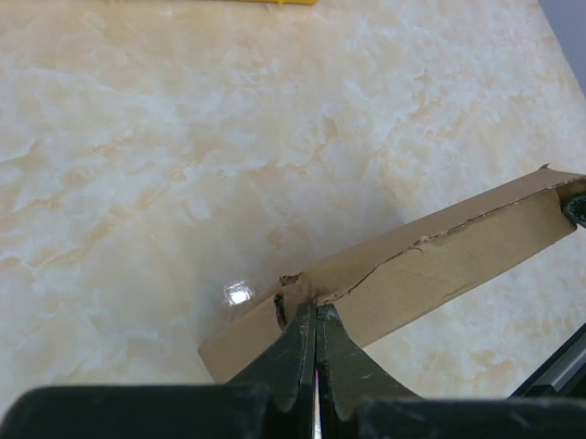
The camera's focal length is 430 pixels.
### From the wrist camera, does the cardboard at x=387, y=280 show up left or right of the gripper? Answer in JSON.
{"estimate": "right"}

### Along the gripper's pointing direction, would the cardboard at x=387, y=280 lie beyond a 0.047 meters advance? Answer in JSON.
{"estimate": false}

